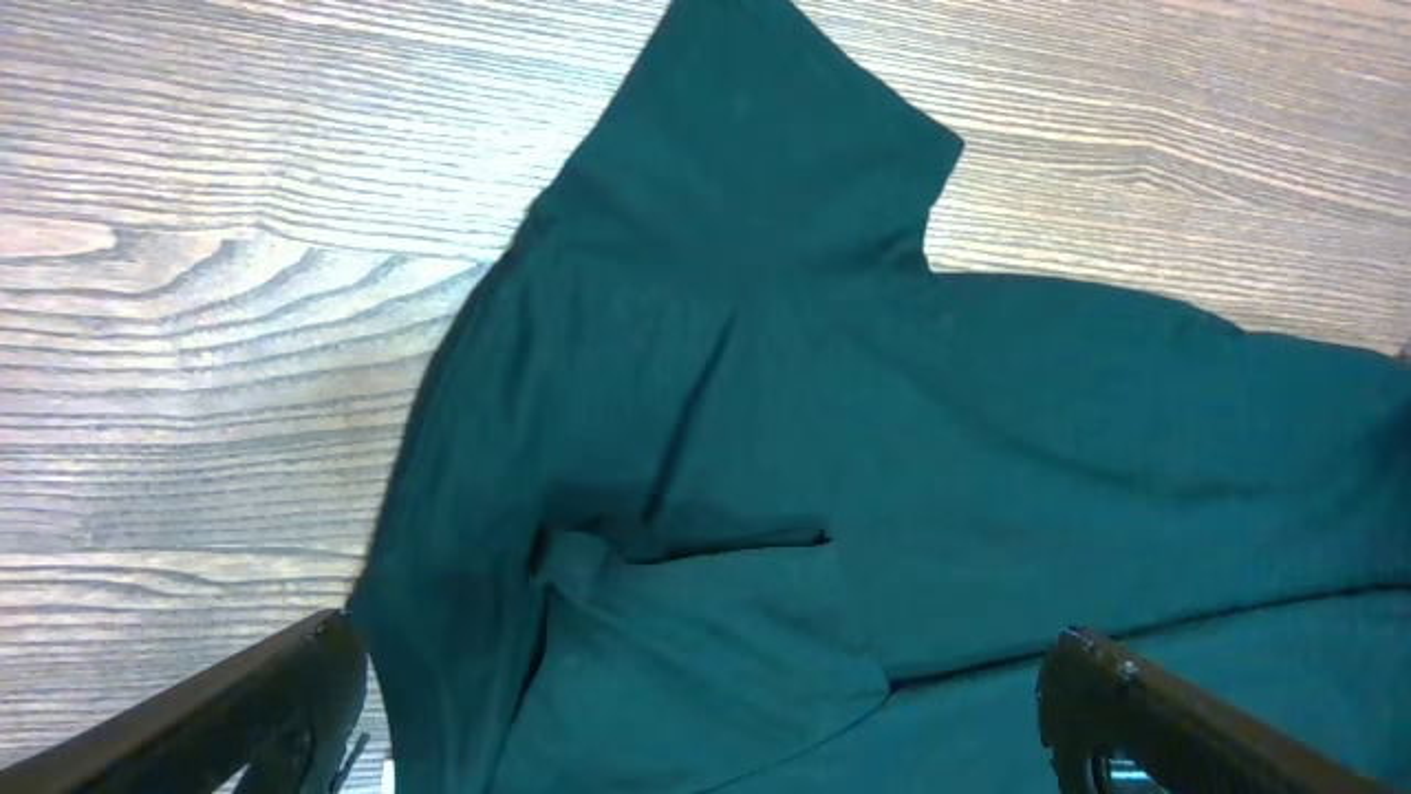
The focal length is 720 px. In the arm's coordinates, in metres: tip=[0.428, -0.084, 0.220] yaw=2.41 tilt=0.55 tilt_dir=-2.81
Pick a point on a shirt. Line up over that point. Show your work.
Shirt: pixel (882, 442)
Where the gripper would land: (557, 484)
Error right in the image ~ 0.158 m
Error up in the image ~ 0.018 m
Image right, in the arm's axes = (cos(yaw), sin(yaw)) = (cos(2.41), sin(2.41)) = (-0.744, 0.668)
Image up, in the arm's axes = (-sin(yaw), cos(yaw)) = (-0.668, -0.744)
Move = error right * image right + error up * image up = 0.158 * (-0.744, 0.668) + 0.018 * (-0.668, -0.744) = (-0.130, 0.092) m
Goal = tip + move = (0.428, -0.084) + (-0.130, 0.092) = (0.298, 0.008) m
Distance to move = sqrt((-0.130)**2 + 0.092**2) = 0.159 m
Lined up before moving (within 0.02 m)? 0.159 >= 0.02, so no
